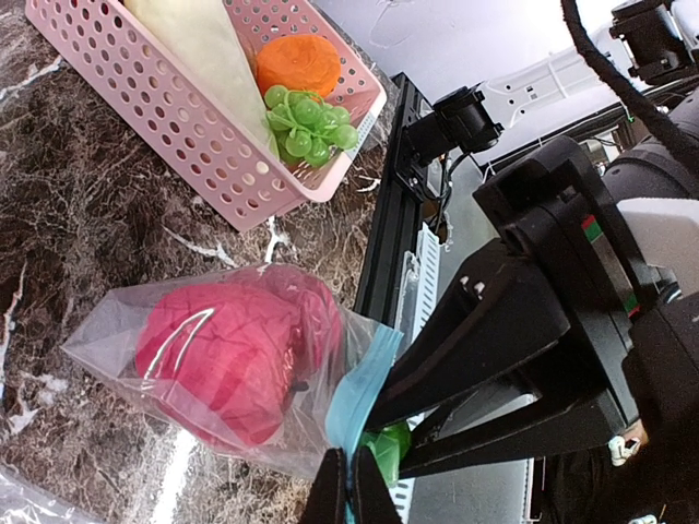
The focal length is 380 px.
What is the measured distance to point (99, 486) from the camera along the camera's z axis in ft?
0.494

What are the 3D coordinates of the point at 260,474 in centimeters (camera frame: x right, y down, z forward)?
(-5.4, 14.4, 22.4)

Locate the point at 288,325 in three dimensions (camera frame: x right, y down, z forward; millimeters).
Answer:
(-18, 23, 133)

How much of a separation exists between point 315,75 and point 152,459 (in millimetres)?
317

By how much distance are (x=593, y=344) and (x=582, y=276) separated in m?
0.018

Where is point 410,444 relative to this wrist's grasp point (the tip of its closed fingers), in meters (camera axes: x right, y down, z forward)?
(0.022, 0.010, 0.028)

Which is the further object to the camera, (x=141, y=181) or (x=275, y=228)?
(x=275, y=228)

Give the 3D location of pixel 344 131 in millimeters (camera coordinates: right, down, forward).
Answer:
(3, -93, 253)

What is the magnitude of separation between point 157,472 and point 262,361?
13.6 cm

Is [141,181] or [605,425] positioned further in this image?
[141,181]

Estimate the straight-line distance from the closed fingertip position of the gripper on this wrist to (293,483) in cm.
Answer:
18.4

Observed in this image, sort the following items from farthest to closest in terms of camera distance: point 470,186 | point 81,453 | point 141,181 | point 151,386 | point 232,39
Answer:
point 470,186 → point 141,181 → point 232,39 → point 81,453 → point 151,386

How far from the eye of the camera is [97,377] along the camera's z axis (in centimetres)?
16.8

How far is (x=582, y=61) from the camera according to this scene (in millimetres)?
304

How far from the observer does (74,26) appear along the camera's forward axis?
0.567ft

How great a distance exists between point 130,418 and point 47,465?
5.8 cm

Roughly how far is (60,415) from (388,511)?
0.185m

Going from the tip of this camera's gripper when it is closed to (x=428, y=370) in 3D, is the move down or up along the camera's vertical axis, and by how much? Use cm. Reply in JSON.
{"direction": "up", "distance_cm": 2.5}

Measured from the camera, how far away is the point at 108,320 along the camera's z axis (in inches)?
7.02

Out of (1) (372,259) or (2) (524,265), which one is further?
(1) (372,259)

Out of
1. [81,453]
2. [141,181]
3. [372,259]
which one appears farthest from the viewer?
[372,259]

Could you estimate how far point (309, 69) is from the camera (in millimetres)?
300

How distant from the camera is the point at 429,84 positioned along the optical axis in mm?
670

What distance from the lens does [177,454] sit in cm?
19.1

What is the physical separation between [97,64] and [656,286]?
312mm

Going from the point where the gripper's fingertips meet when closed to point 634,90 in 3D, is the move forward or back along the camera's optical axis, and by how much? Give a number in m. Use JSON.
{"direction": "back", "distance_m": 0.025}

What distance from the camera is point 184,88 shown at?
0.190 meters
